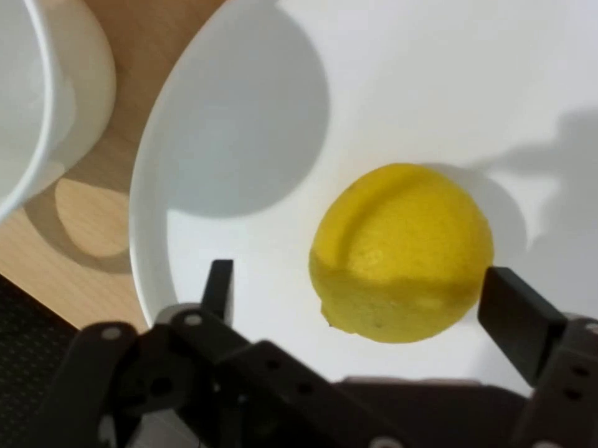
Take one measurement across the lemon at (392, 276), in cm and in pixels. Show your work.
True span ≈ 7.1 cm
Opposite edges: (369, 338), (433, 169)
Span in the image = sqrt((433 - 369)^2 + (338 - 169)^2) = 181 px
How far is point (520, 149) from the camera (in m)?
0.212
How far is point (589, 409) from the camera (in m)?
0.080
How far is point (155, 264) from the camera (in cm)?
20.2
